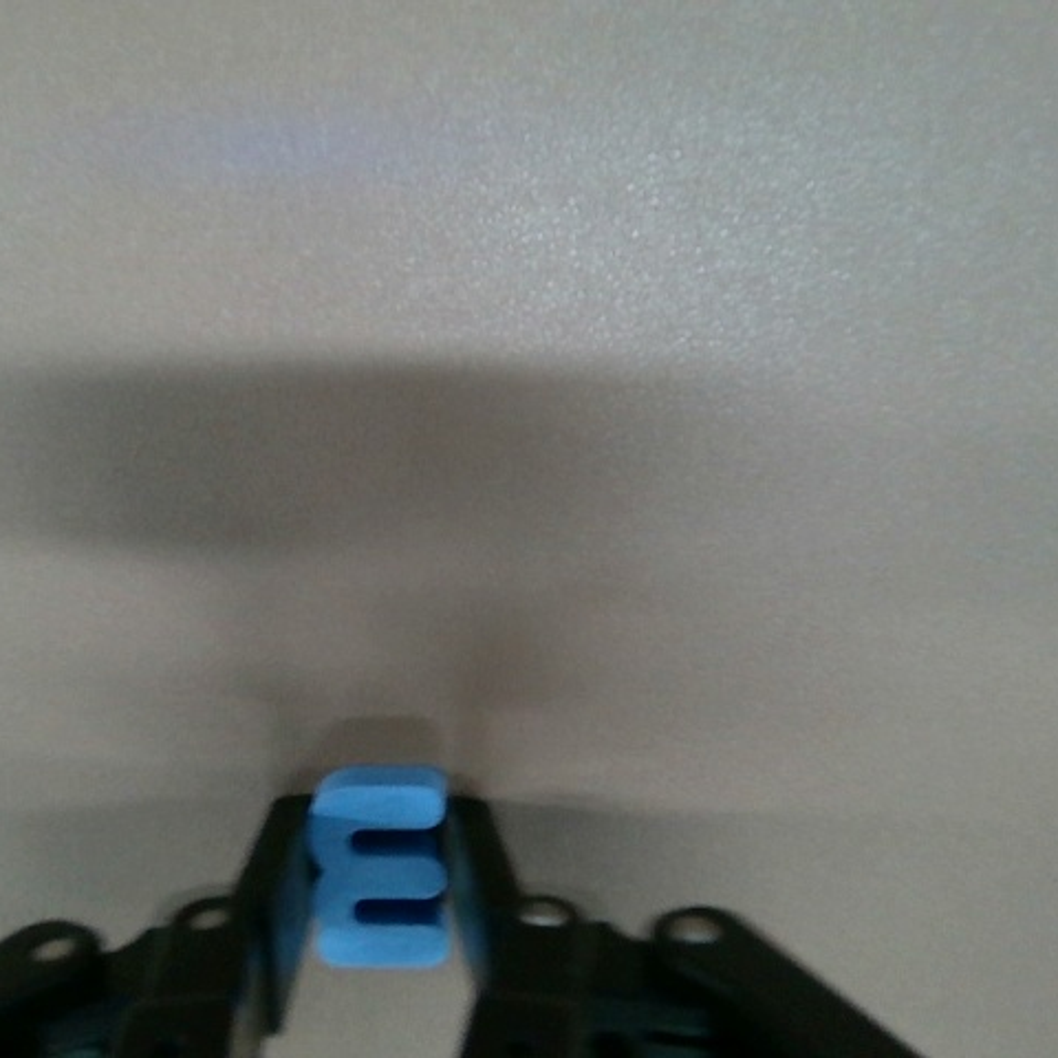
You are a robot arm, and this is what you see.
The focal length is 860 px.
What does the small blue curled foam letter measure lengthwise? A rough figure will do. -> 0.04 m or so.
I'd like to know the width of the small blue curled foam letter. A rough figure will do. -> 0.02 m, roughly.
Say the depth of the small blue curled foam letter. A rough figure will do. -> Looks like 0.14 m.
